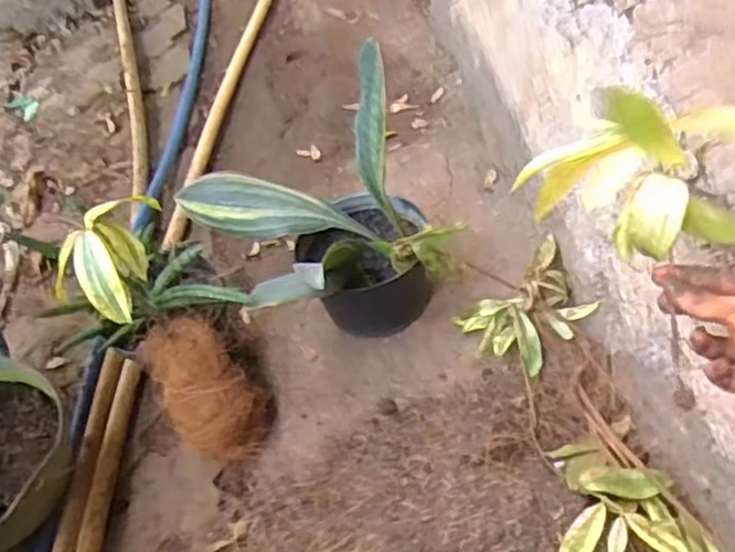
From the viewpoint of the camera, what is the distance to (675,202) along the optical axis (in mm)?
464

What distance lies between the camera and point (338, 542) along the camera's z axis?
622mm

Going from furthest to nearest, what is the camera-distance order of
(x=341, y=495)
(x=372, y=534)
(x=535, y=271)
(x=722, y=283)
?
1. (x=535, y=271)
2. (x=341, y=495)
3. (x=372, y=534)
4. (x=722, y=283)

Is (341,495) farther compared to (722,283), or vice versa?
(341,495)

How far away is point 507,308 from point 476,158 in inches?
12.28

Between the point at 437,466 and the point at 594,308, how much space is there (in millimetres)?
246

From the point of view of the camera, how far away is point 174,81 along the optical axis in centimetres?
125.4

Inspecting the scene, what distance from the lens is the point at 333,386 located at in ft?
2.63

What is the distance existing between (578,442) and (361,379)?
245 millimetres

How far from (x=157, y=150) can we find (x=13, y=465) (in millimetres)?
573

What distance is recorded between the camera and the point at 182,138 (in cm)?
115.1

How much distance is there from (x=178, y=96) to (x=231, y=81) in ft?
0.30

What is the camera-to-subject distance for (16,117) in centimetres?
124.3

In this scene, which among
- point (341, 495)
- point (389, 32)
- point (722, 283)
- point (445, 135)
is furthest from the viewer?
point (389, 32)

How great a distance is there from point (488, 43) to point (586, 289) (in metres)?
0.42

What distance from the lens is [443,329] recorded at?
82.3cm

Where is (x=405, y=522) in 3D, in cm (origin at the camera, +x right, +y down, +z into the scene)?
(3.2, 20.4, 60.4)

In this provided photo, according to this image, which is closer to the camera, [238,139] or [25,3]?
[238,139]

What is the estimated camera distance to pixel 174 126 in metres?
1.18

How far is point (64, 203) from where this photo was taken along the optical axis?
1084mm

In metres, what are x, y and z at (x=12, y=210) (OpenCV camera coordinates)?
(-0.526, -0.097, 1.079)

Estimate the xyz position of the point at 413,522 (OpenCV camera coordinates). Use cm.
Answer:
(3.8, 20.4, 60.2)

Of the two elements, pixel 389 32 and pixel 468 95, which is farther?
pixel 389 32
